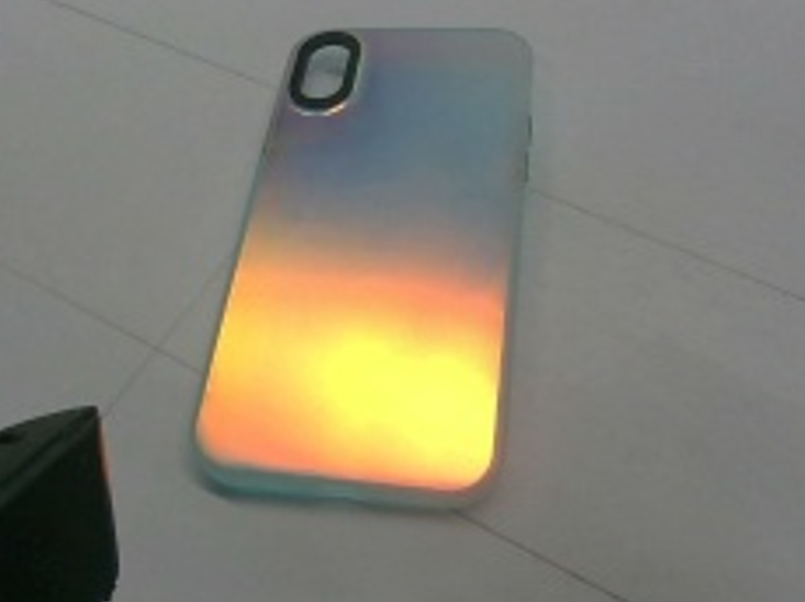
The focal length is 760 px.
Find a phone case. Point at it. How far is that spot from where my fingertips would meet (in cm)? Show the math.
Where the fingertips would meet: at (472, 439), depth ≈ 11.2 cm
Phone case: at (355, 390), depth ≈ 19.0 cm
Forward = object depth - fingertip depth = 19.0 - 11.2 = 7.8 cm
Right of the fingertips ≈ -2.3 cm
Down from the fingertips ≈ -0.8 cm
Distance = √(forward² + right² + down²) = √(7.8² + (-2.3)² + (-0.8)²) = 8.2 cm
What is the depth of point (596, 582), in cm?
17.1
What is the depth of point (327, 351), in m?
0.195
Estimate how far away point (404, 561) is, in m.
0.176
